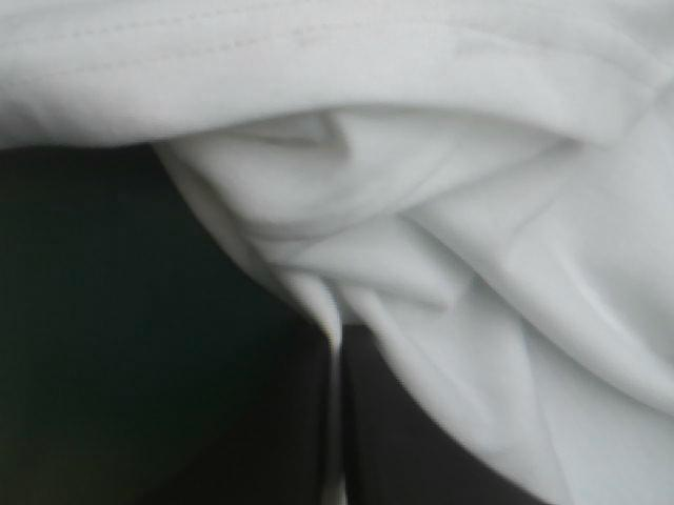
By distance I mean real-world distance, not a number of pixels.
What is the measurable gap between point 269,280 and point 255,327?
12 mm

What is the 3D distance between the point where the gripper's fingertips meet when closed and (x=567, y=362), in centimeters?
5.4

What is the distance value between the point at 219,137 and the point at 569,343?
0.09m

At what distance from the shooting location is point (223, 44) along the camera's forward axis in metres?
0.08

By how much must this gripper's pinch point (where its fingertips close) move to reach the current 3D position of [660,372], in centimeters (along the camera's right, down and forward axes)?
(7.4, 0.2, 0.1)

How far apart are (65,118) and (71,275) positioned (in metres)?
0.04

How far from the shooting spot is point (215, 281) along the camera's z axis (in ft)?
0.37

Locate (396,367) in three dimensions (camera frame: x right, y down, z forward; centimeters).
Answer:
(1.3, 3.0, 11.0)

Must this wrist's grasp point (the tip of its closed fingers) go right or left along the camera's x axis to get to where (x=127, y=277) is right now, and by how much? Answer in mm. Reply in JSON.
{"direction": "left", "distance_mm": 45}

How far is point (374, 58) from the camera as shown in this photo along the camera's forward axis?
0.09 meters

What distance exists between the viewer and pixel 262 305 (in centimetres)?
11.5

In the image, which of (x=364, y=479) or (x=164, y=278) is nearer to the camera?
(x=364, y=479)

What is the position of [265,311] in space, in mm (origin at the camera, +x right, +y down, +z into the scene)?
(-15, 19, 115)

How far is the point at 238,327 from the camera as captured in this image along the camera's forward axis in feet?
0.38

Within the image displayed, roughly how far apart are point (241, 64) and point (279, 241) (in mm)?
34

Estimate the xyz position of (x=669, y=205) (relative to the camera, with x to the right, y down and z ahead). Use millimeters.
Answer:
(76, -5, 118)

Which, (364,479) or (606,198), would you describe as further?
(606,198)

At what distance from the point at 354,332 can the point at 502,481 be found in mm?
50

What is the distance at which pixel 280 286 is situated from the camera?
0.368 ft

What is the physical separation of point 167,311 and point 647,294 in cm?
10.6

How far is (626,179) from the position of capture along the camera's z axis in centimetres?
11.7

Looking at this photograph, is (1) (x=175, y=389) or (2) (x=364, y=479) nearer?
(2) (x=364, y=479)

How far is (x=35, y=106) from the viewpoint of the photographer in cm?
8.1

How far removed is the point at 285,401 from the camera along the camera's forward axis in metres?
0.08
